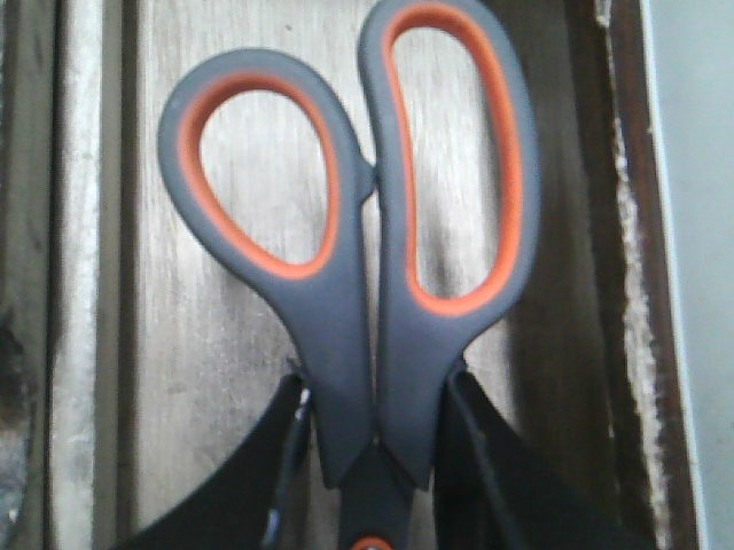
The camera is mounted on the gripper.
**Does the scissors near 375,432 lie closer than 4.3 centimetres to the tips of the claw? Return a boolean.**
True

